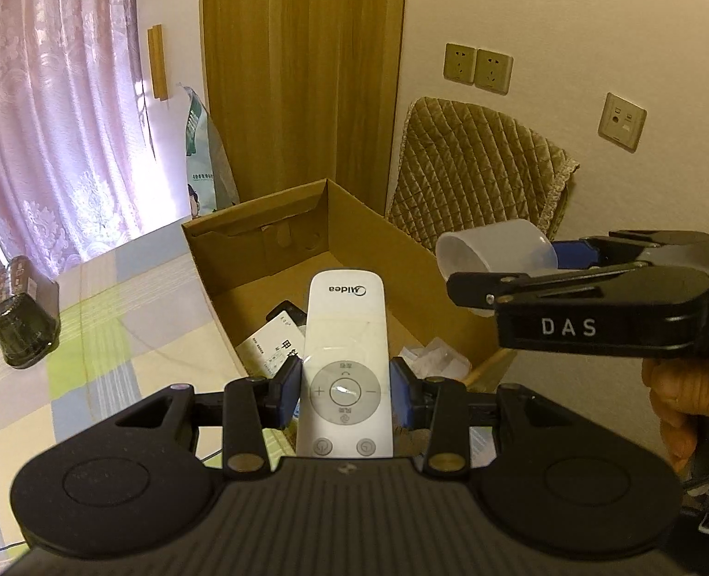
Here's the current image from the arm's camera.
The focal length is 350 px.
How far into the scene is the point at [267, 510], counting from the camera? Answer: 4.8 cm
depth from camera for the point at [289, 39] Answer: 52.9 cm
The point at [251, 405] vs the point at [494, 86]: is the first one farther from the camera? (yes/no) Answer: no
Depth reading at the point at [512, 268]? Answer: 17.2 cm
